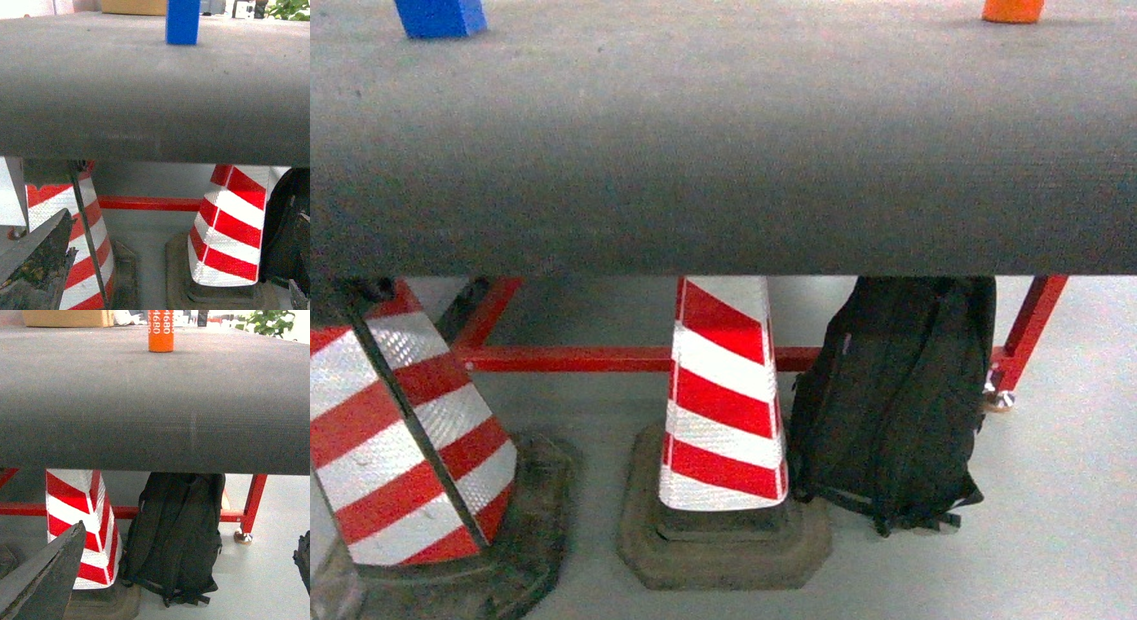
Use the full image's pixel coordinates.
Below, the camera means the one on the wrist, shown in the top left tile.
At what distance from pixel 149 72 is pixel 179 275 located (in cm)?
79.5

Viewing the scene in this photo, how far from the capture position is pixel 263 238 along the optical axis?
2.702ft

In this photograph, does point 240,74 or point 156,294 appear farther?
point 156,294

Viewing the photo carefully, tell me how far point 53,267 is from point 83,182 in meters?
0.535

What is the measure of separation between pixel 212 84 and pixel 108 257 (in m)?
0.668

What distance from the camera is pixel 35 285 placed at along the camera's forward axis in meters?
0.074

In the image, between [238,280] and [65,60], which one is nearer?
[65,60]

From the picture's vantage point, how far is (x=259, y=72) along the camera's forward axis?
253 mm

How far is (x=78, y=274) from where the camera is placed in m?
0.649

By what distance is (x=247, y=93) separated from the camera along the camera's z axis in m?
0.236

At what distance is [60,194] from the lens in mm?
486

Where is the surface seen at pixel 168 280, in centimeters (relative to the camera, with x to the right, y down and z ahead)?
(4.5, 42.5, 85.9)

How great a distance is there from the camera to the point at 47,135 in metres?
0.245

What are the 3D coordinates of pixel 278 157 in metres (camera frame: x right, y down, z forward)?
(0.120, 0.002, 0.249)

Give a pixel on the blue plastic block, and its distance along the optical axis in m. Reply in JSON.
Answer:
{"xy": [183, 22], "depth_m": 0.361}

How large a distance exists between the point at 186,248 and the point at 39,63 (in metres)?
0.842

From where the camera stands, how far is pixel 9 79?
0.808ft

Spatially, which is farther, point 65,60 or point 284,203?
point 284,203
